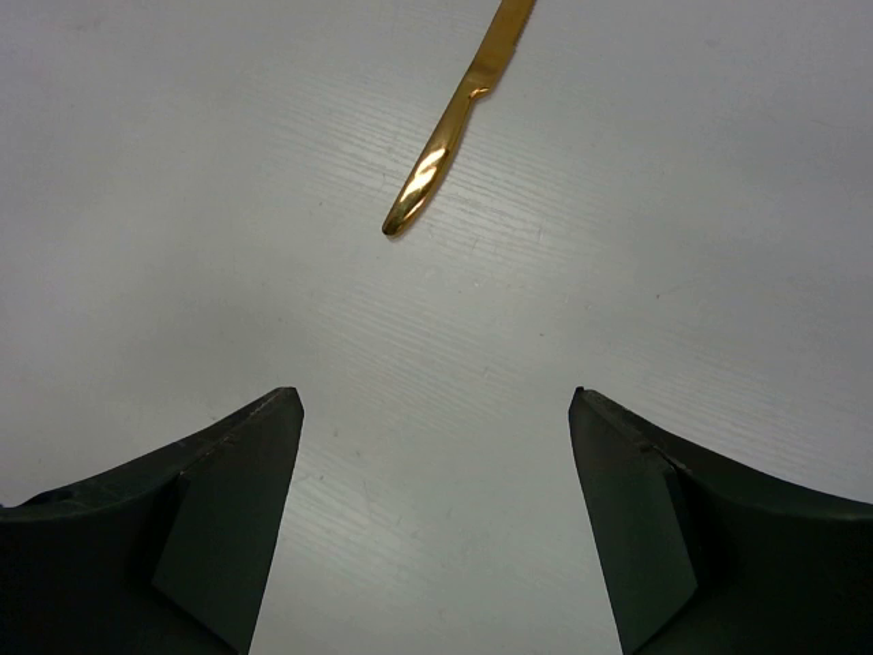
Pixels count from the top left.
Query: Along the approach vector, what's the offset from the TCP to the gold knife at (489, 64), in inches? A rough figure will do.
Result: 9 in
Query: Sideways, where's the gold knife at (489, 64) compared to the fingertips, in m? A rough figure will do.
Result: 0.03 m right
